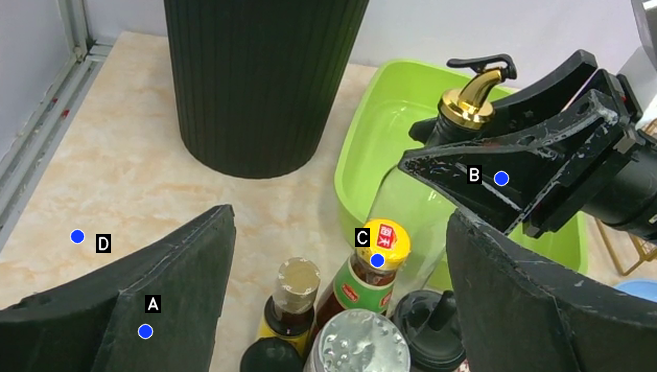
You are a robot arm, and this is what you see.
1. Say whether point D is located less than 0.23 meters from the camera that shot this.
no
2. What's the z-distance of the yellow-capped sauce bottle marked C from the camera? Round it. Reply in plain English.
About 0.28 meters.
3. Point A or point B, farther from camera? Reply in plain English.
That's point B.
